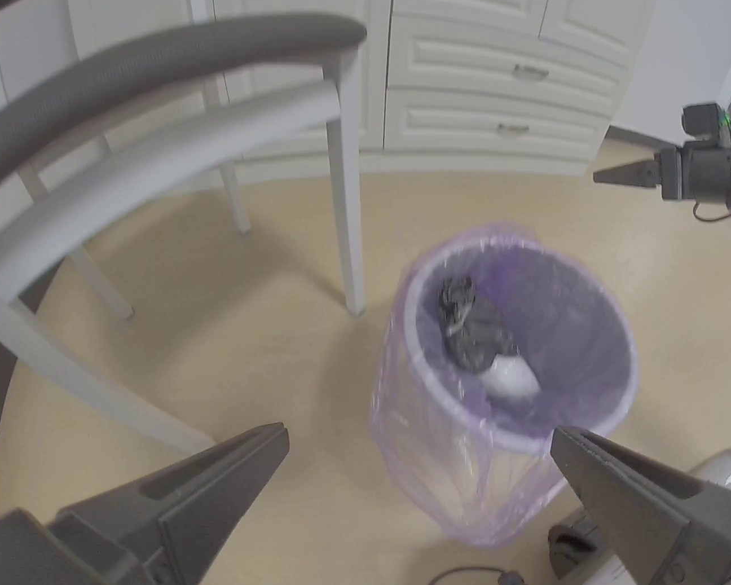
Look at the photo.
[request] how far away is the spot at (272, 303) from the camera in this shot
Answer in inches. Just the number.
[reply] 21.9
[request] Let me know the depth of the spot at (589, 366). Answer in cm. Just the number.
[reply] 24.5
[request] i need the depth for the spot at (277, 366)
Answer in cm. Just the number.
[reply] 47.4
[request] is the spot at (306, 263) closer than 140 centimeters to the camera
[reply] Yes
